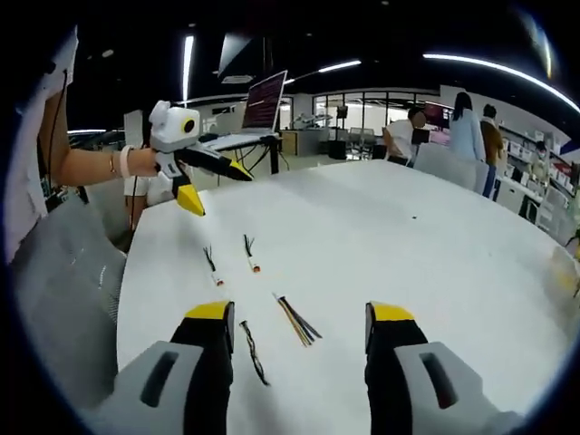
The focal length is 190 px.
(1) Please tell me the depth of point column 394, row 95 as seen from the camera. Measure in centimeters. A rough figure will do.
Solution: Roughly 388 centimeters
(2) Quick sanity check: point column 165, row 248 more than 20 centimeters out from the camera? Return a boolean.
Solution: True
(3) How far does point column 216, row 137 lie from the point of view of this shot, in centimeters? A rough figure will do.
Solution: Roughly 74 centimeters
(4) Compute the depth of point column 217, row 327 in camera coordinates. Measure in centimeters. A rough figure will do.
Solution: Roughly 8 centimeters
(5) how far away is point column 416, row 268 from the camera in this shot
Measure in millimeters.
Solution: Roughly 248 millimeters
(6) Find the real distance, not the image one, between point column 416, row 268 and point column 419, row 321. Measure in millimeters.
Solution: Roughly 100 millimeters
